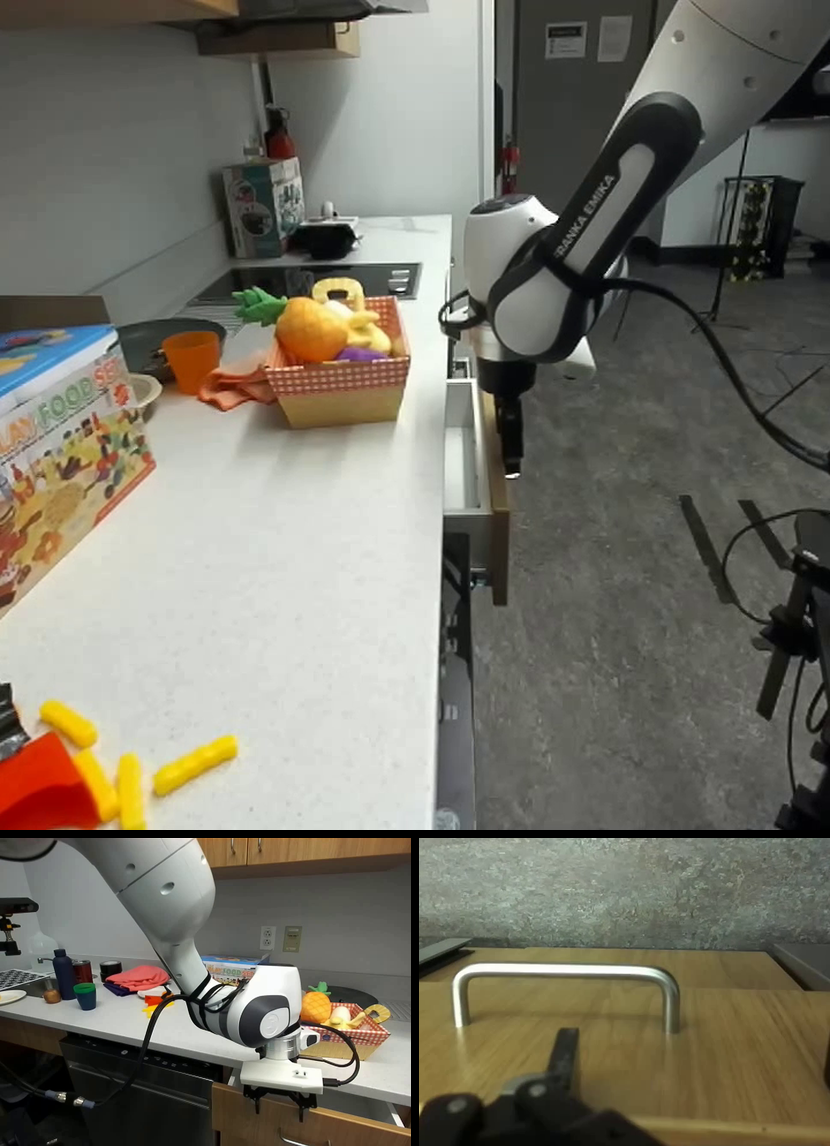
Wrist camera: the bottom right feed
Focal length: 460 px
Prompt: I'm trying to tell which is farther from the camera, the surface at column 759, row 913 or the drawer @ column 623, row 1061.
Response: The surface at column 759, row 913.

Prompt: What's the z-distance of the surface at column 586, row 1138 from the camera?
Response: Roughly 9.1 cm.

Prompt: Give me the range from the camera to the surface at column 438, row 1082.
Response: Roughly 16.6 cm.

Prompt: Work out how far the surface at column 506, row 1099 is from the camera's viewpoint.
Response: Roughly 11.9 cm.

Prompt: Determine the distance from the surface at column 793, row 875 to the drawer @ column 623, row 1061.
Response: Roughly 81.5 cm.

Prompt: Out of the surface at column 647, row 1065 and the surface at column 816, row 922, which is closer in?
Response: The surface at column 647, row 1065.

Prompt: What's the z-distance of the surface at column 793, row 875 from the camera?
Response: Roughly 88.7 cm.

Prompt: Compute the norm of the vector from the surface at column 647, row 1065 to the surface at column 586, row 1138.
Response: Roughly 9.0 cm.

